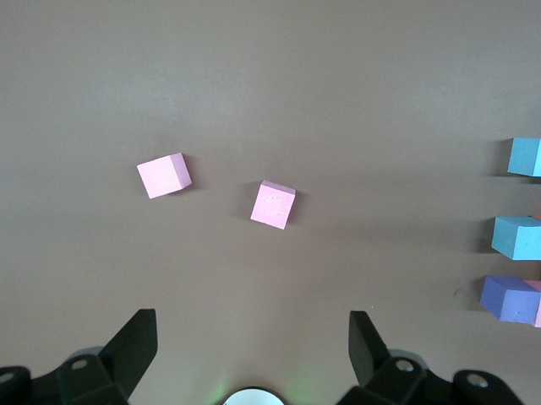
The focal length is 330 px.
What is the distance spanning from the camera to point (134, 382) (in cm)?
12.6

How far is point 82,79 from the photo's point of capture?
0.578m

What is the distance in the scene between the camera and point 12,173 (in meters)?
0.626

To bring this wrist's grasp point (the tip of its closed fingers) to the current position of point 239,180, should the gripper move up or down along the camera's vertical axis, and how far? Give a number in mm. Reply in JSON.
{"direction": "up", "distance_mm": 110}

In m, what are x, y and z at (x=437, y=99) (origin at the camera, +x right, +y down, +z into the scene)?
(0.277, -0.180, 0.549)

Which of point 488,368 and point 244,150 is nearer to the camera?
point 244,150

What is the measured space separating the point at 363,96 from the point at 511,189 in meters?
0.314

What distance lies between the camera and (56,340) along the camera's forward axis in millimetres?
708

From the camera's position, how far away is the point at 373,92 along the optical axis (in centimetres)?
55.3

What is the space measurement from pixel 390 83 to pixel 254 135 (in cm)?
24.8

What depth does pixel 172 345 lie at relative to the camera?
0.694 metres

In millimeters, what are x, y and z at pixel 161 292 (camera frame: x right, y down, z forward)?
(-227, 176, 667)

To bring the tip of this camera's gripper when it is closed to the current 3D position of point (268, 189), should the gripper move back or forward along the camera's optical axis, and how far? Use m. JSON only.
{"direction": "forward", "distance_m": 0.380}

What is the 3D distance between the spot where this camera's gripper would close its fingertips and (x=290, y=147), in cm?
45.3

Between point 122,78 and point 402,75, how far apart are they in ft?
1.588

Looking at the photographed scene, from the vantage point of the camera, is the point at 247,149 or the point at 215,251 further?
the point at 215,251

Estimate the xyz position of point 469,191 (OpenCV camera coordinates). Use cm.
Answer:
(35.2, -2.5, 58.3)

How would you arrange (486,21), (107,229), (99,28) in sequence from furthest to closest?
(107,229) → (99,28) → (486,21)

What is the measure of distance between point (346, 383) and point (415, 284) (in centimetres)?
26.1

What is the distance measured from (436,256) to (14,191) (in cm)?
82.2

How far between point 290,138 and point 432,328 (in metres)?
0.468

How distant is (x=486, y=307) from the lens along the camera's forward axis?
60.6 cm

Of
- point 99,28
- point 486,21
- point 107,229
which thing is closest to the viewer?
point 486,21

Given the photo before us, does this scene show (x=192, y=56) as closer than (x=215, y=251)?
Yes

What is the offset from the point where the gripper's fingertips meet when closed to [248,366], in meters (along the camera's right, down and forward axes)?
(-0.043, 0.280, 0.530)

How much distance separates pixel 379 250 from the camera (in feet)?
2.023

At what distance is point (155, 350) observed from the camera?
15.8 cm
